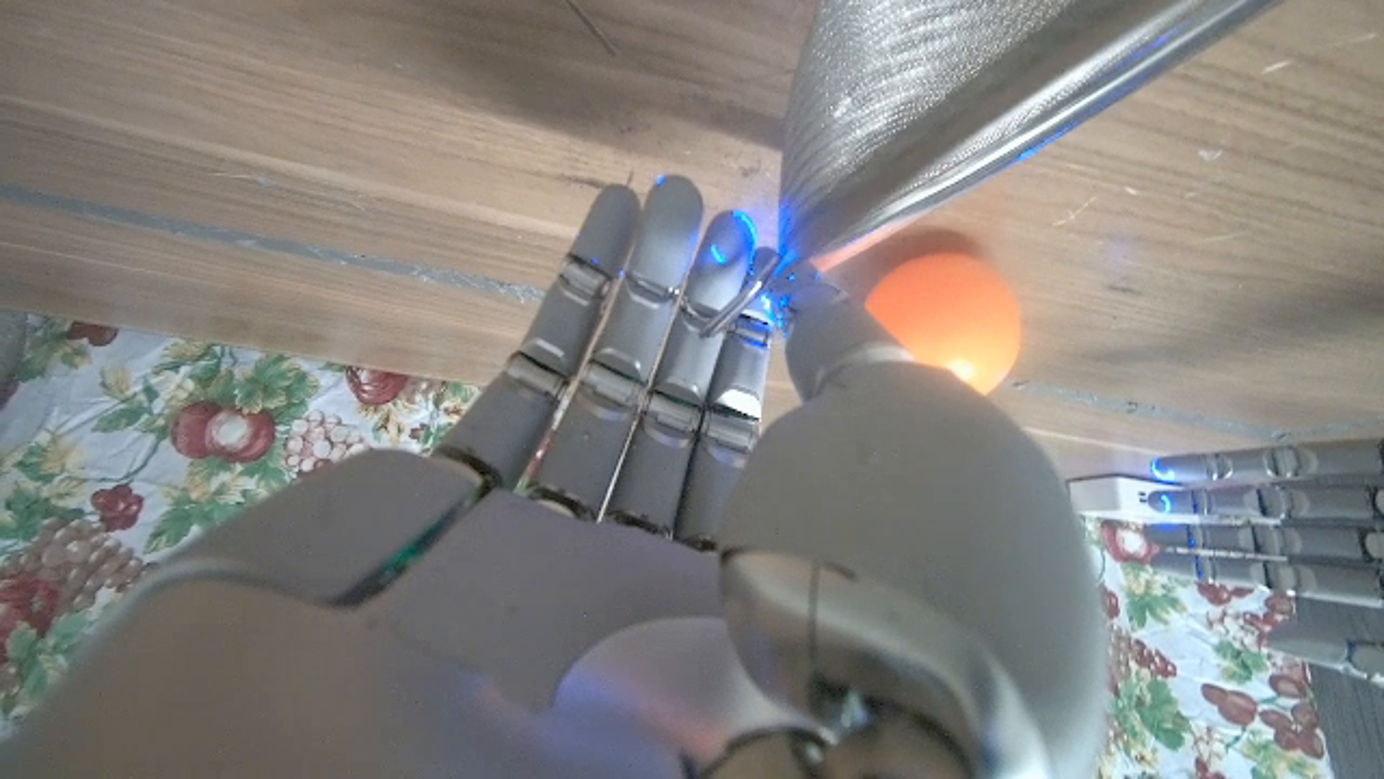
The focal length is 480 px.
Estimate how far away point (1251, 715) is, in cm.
65.7
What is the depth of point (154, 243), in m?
0.319
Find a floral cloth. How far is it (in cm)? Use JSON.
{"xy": [161, 429], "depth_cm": 50.3}
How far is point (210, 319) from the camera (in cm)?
43.7
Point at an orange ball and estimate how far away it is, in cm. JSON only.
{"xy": [943, 304], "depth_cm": 22.3}
